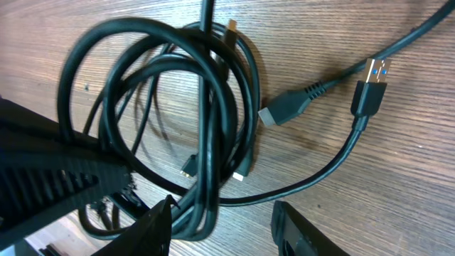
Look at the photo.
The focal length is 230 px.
> How far in the gripper's pointing direction does the connector at (288, 105) lie beyond the fingertips in m?
0.089
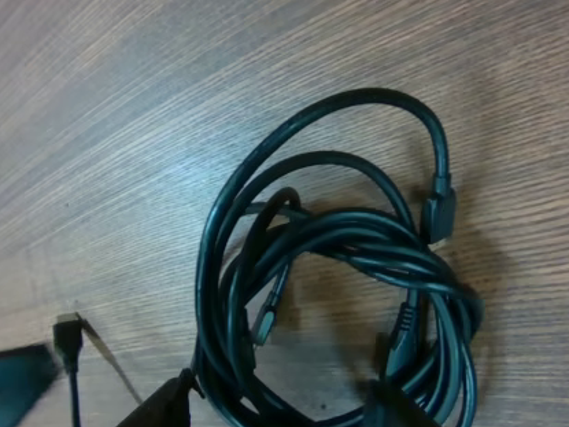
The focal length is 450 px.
> How far in the gripper's pointing direction does the connector at (439, 209) lie beyond the fingertips in m?
0.098
